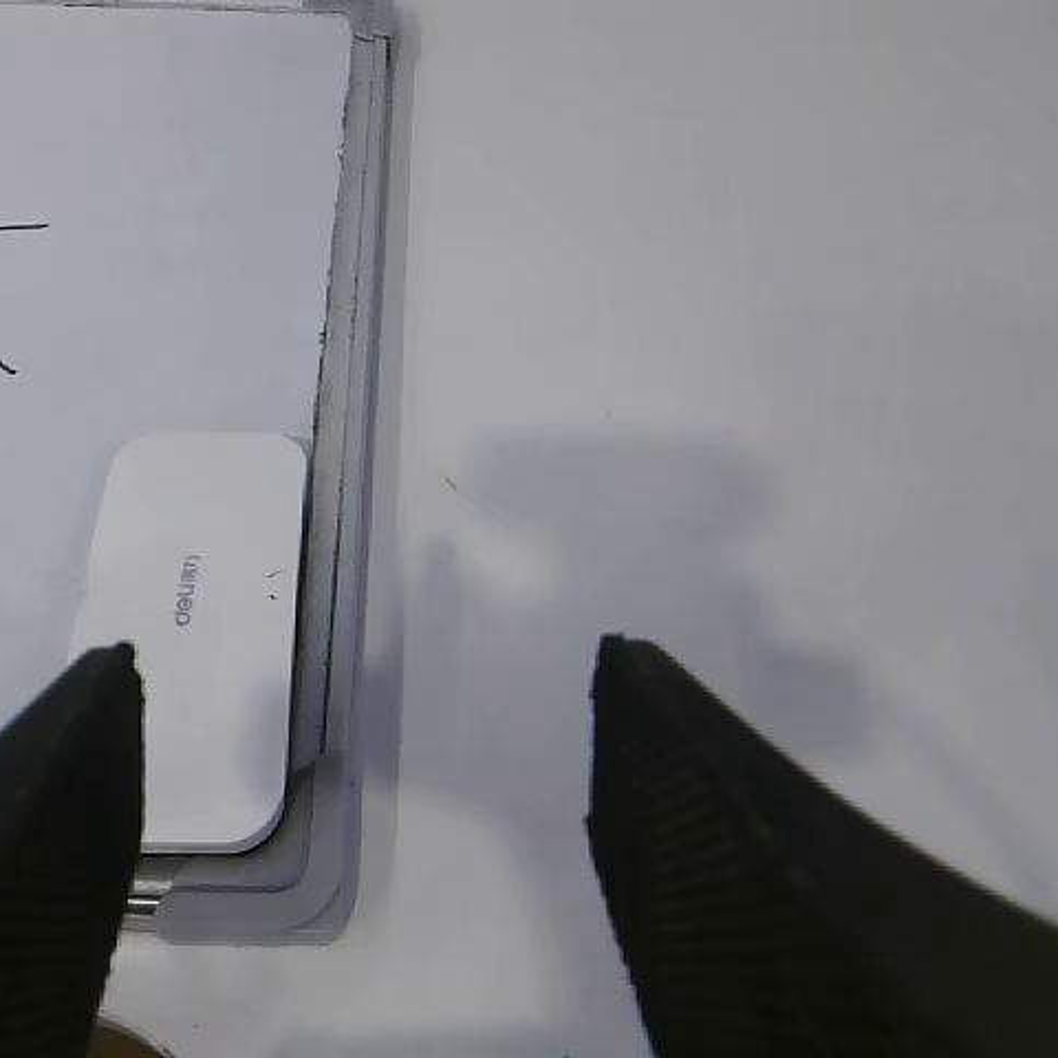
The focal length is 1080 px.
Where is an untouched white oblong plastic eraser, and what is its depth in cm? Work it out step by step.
Location: (195, 560)
Edge pixels: (76, 634), (291, 648)
Apparent size = √((291 − 76)² + (648 − 634)²) = 215 px
Physical size ≈ 6.1 cm
Distance from the camera = focal length × physical size ÷ apparent size = 1080 × 6.1 ÷ 215 = 30.6 cm
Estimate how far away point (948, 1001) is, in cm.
5.9
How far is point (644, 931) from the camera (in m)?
0.10
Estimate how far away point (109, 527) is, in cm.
32.4
